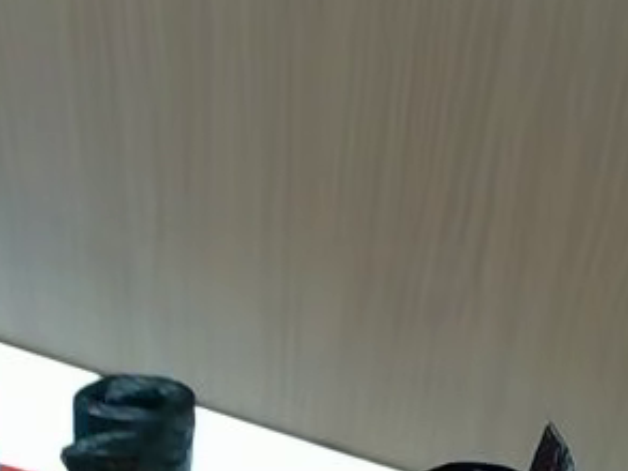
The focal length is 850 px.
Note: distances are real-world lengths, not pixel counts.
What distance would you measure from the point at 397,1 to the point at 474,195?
10.9cm

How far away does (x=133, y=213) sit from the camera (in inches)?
22.21

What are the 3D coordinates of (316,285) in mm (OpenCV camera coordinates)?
(2, 31, 526)

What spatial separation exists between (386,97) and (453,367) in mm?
168

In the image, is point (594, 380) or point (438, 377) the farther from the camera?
point (438, 377)

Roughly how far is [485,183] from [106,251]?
269 millimetres

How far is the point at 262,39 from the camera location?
0.476 m

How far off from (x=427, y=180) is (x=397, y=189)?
1.9cm

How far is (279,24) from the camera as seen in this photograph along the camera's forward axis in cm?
46.9

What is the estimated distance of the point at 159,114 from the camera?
52.5 cm

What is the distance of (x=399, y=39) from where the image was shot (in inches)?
17.37

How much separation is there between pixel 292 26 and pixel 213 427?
0.280 metres

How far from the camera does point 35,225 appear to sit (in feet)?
1.987

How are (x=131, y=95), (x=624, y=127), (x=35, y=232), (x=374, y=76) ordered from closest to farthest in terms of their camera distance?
(x=624, y=127), (x=374, y=76), (x=131, y=95), (x=35, y=232)

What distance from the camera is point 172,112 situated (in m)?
0.521

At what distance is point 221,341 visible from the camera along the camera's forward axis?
22.73 inches

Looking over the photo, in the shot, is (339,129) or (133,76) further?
(133,76)

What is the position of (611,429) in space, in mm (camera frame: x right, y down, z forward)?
(176, 115, 475)

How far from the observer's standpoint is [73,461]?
333 millimetres

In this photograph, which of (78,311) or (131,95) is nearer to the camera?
(131,95)

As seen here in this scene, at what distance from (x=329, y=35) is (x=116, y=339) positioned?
11.05 inches

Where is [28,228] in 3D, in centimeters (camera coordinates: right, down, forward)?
(-19.0, -0.4, 60.9)

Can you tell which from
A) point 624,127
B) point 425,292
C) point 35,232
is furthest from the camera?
point 35,232
